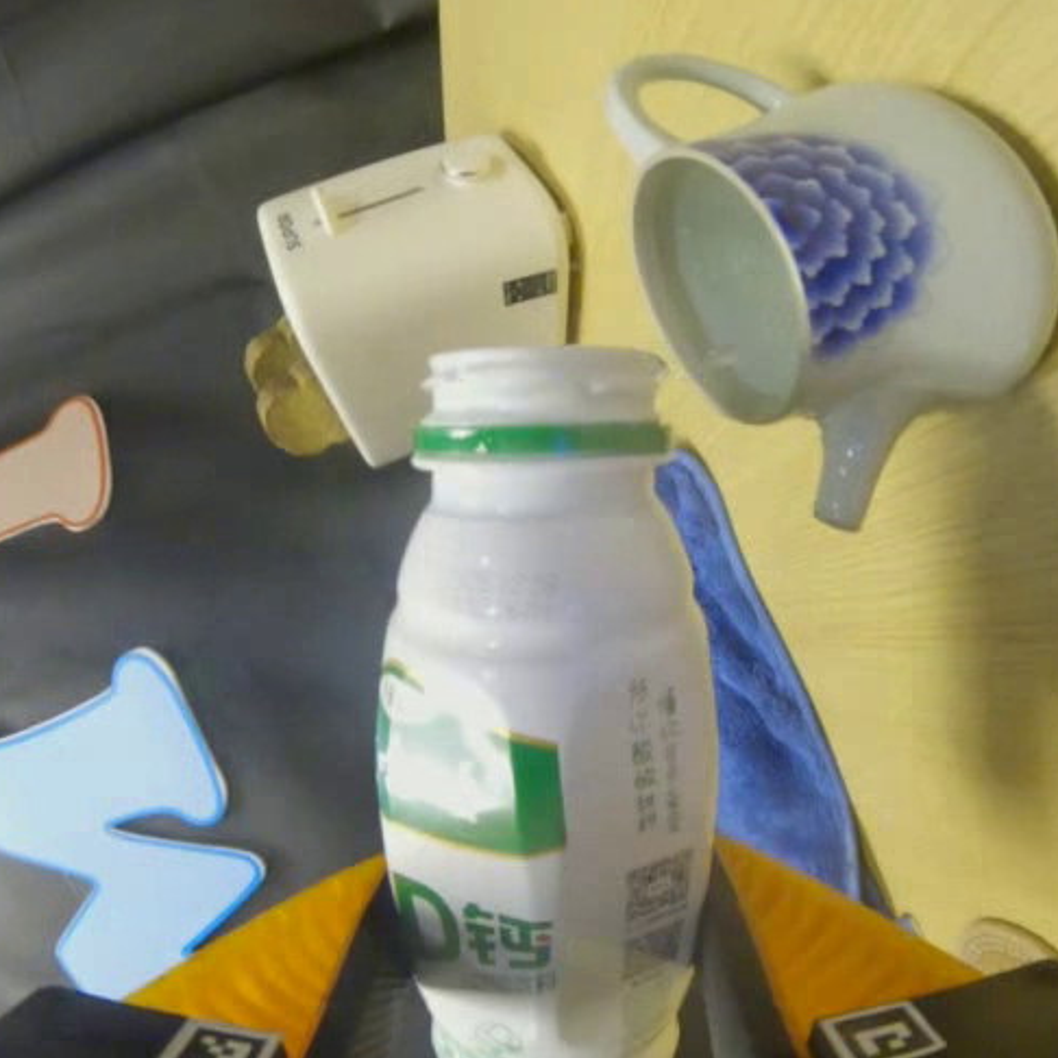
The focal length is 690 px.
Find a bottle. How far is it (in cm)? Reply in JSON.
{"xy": [543, 706], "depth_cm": 8.6}
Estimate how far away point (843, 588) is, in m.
0.28
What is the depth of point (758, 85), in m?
0.15
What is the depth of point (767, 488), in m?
0.31
